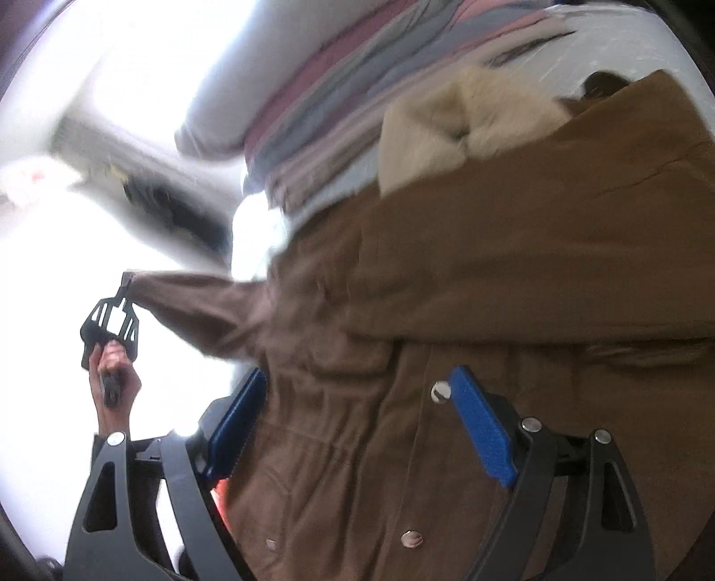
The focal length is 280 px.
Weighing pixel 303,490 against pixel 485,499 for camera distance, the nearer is pixel 485,499.
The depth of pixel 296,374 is 35.0cm.
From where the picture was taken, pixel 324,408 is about 28.9cm away.
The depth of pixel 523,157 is 21.3cm.
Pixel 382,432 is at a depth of 22.0cm.
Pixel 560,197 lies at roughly 18.0cm from the camera.
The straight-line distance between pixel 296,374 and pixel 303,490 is 15.5cm.
